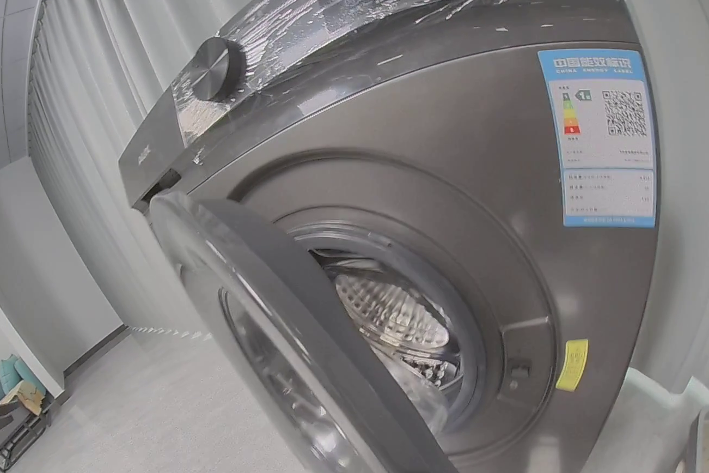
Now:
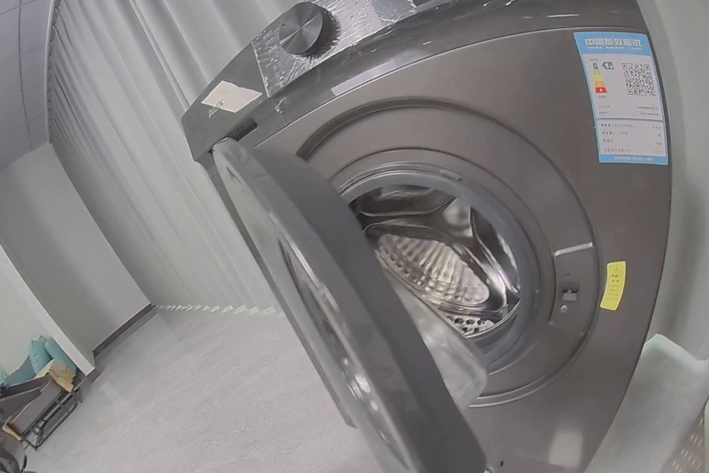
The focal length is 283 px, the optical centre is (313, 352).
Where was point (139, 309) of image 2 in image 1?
[111, 329]
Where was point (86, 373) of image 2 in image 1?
[56, 395]
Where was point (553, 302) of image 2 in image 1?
[502, 377]
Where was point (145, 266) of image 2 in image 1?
[116, 286]
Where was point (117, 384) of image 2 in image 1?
[86, 408]
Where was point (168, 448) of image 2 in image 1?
out of view
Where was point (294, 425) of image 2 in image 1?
[254, 464]
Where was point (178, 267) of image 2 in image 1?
[149, 290]
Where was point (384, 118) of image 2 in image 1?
[304, 172]
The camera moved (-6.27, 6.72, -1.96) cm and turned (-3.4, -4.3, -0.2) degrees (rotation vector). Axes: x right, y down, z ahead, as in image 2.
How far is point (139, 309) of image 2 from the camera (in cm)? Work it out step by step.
Same point in image 1: (111, 329)
Lens distortion: too large to triangulate
Depth ≈ 330.6 cm
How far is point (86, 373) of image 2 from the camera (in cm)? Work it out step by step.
Same point in image 1: (56, 395)
Lens distortion: too large to triangulate
Depth ≈ 223.9 cm
